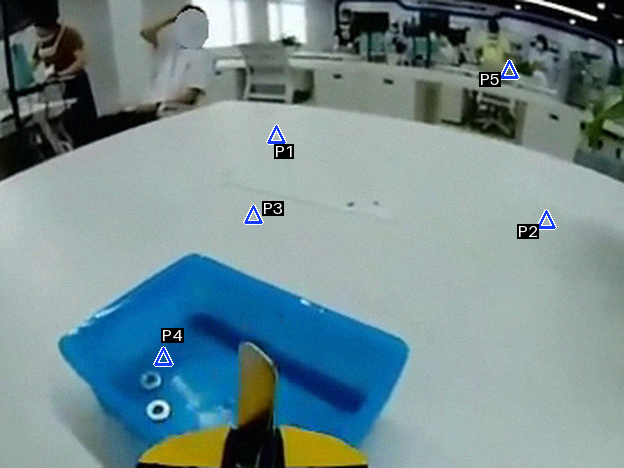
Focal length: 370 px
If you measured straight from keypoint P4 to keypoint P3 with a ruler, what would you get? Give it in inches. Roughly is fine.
about 9 inches
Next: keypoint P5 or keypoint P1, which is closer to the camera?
keypoint P1
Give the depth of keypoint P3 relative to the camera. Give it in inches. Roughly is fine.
about 17 inches
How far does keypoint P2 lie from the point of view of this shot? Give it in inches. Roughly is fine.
about 18 inches
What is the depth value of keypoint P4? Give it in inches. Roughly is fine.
about 9 inches
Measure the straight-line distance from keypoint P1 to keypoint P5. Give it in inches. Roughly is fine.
about 149 inches
